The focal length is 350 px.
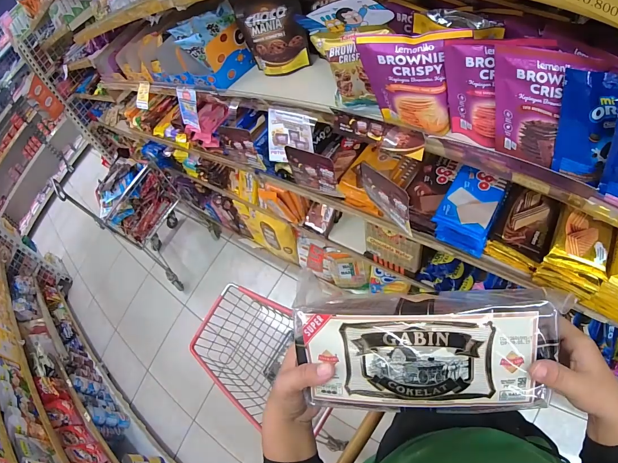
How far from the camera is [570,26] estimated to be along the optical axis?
28.1cm

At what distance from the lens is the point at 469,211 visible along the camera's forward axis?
496 millimetres

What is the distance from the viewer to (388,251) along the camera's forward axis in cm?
81.0

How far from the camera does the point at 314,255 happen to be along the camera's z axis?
1.163 m

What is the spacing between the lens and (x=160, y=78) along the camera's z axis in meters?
0.786

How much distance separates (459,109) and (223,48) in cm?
47.7

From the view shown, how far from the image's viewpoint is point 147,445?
108.9 cm

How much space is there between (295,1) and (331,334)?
530 millimetres

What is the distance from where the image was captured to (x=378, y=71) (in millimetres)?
372

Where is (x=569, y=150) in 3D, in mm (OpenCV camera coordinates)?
(281, -100, 300)

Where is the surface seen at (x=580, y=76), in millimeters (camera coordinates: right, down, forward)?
(256, -168, 245)

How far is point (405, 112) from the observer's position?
1.359ft

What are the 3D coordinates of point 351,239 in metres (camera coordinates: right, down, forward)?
(0.118, 0.022, 0.948)

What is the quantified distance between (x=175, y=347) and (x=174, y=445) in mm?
437

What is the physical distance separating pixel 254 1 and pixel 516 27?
432 millimetres

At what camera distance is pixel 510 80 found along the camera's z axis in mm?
294

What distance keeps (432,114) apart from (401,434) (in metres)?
0.421
